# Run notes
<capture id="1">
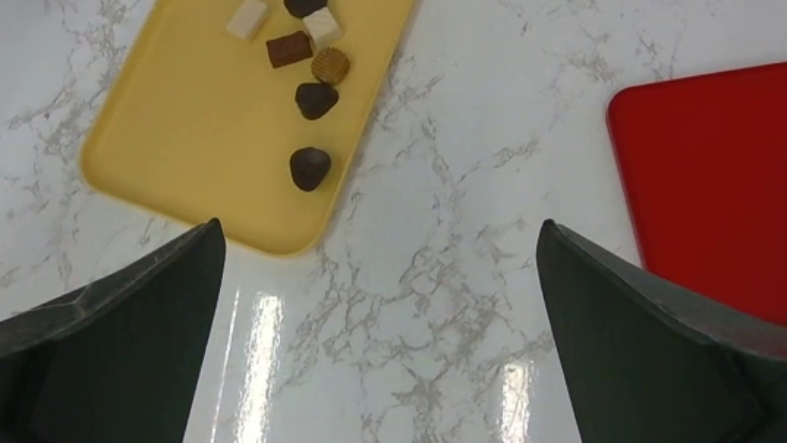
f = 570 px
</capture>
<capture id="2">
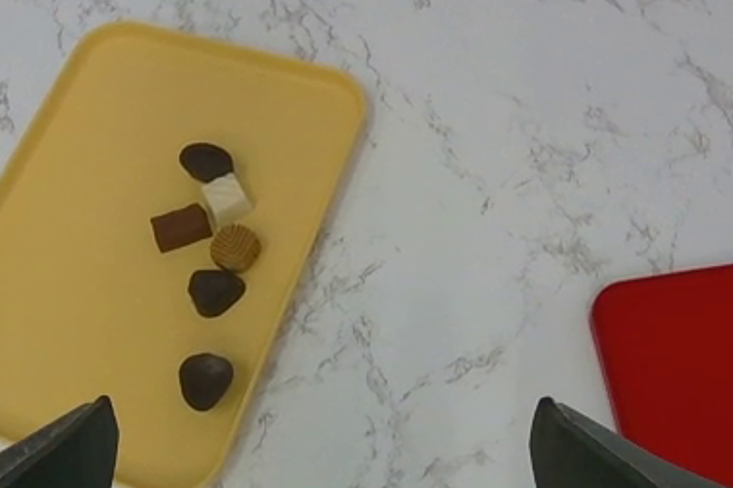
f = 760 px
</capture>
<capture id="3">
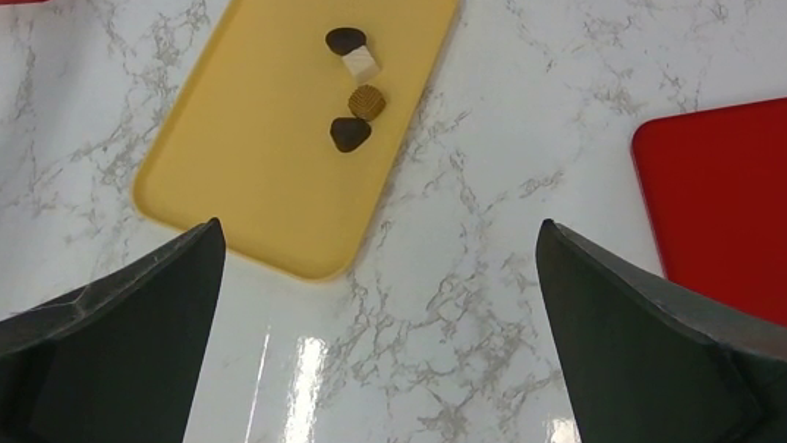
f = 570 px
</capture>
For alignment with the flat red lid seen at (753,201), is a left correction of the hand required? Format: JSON {"result": false}
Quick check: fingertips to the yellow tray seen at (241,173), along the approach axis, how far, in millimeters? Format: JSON {"result_mm": 236}
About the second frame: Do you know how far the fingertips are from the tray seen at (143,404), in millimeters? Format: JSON {"result_mm": 321}
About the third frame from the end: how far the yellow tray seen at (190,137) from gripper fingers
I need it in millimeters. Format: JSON {"result_mm": 362}
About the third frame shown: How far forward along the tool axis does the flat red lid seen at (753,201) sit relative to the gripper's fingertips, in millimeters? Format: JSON {"result_mm": 158}
